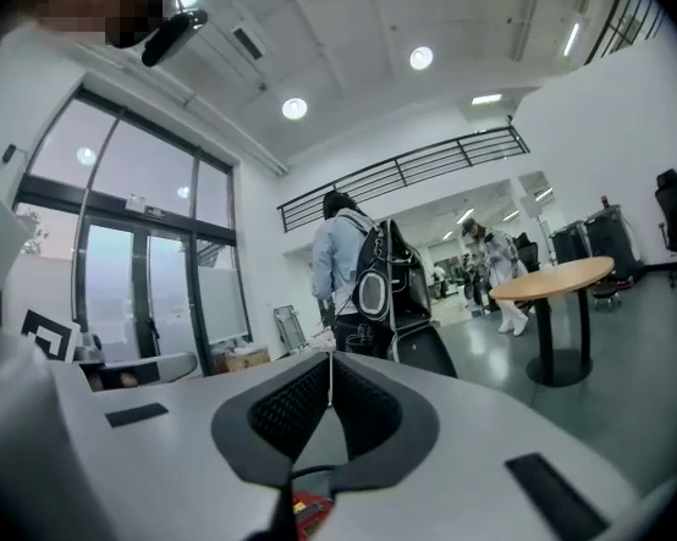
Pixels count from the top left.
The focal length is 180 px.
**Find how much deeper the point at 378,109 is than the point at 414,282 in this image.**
2.64 m.

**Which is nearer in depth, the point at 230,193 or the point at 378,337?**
The point at 378,337.

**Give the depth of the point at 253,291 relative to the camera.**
3.20 m.

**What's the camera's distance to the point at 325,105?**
3.58 m.

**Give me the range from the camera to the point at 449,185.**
3.02 m.

